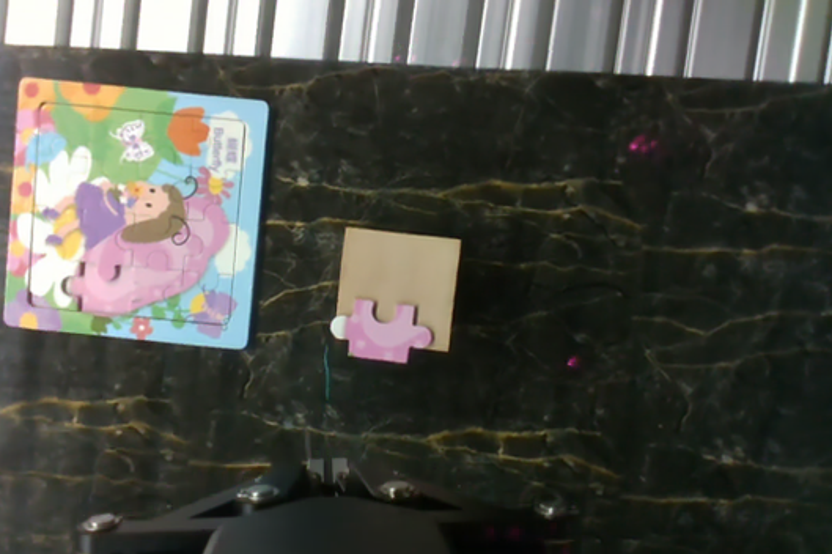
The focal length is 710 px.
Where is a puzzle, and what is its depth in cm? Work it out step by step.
Position in the image: (142, 159)
Edge pixels: (123, 338), (145, 90)
Size in the image = √((145 − 123)² + (338 − 90)²) = 249 px
Physical size ≈ 14.7 cm
Depth = focal length × physical size / size in the image = 710 × 14.7 / 249 = 41.9 cm
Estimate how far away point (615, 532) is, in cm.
42.6
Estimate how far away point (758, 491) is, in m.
0.420
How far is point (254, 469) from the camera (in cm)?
43.2
